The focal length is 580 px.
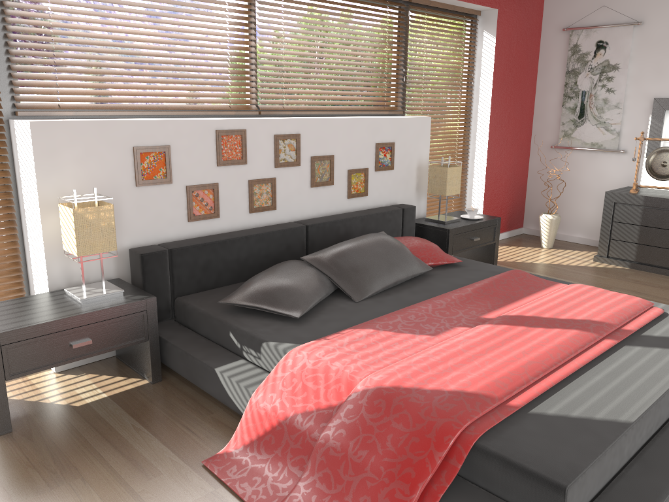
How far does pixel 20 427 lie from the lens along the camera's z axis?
2353mm

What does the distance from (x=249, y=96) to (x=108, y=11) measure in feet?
3.07

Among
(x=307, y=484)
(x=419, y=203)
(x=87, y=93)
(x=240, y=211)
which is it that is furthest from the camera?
(x=419, y=203)

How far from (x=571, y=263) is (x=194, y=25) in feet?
11.6

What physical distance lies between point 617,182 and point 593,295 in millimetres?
2798

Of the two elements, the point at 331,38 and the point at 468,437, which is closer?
the point at 468,437

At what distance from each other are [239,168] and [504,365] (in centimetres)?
193

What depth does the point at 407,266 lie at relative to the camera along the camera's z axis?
3.29 m

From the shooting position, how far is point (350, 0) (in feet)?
13.4

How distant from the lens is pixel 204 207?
10.7 ft

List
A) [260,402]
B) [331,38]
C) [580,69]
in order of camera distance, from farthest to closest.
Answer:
[580,69]
[331,38]
[260,402]

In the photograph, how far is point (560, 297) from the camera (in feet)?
9.57

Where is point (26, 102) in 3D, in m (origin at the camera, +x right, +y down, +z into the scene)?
(-1.51, -0.73, 2.84)

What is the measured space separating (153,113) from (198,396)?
1589 mm

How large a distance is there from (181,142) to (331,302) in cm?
117

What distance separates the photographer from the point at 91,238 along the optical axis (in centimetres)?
255

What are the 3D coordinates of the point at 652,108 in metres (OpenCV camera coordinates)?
(2.74, -1.22, 4.98)

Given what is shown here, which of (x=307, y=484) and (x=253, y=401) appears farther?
(x=253, y=401)

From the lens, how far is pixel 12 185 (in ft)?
9.31

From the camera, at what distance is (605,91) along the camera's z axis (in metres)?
5.23

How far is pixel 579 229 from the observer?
221 inches

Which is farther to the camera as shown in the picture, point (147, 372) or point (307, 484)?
point (147, 372)

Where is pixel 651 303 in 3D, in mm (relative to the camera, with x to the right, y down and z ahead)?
(1583, 262, 2892)
